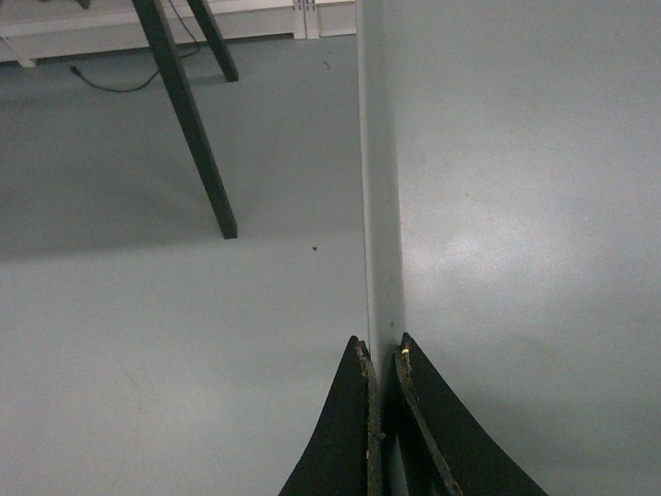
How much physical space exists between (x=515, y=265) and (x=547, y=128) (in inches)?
1.78

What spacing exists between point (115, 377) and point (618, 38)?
1.048m

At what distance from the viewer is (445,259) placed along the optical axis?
0.113m

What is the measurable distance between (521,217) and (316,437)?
0.084 metres

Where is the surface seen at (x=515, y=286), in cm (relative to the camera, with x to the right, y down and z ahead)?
(4.6, 0.8, 11.0)

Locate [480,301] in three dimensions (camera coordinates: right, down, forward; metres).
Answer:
(0.037, 0.011, 0.109)

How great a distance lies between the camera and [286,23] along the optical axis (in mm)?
1286

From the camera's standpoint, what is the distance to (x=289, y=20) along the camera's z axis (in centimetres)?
127.4

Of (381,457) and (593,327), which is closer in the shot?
(381,457)

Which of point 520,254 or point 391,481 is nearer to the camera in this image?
point 391,481

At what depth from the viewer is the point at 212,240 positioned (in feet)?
3.512

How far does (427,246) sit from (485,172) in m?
0.029

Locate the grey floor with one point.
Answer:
(155, 340)

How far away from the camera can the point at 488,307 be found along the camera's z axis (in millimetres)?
109

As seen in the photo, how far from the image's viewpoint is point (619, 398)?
10.1cm

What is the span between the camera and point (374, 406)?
0.076 meters

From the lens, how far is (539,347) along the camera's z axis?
0.105 metres

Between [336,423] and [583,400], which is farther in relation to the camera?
[583,400]
